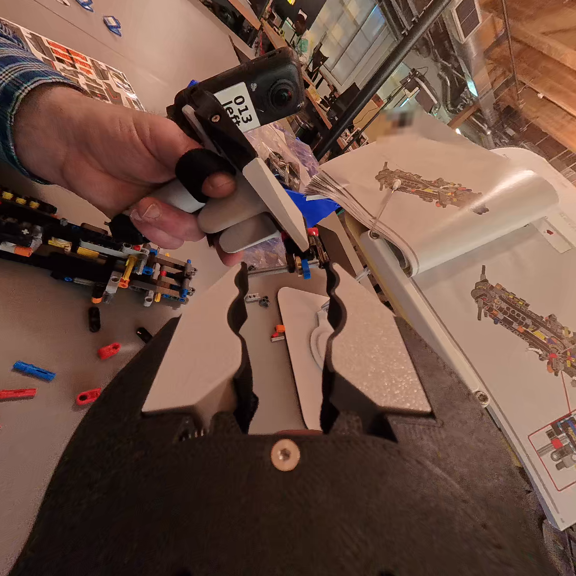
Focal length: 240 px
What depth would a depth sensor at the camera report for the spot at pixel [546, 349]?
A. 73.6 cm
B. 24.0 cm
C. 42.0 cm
B. 24.0 cm
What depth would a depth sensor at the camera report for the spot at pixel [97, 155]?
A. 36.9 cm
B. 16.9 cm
B. 16.9 cm
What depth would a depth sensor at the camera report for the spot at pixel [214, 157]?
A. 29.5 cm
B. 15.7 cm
B. 15.7 cm
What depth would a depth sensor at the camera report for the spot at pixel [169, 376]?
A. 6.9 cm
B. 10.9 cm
A. 6.9 cm
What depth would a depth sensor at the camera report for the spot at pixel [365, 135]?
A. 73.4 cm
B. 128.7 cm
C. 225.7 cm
C. 225.7 cm
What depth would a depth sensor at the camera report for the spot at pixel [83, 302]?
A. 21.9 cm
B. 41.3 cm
A. 21.9 cm
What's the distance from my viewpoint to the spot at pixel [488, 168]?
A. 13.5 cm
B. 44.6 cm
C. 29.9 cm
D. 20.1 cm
C. 29.9 cm
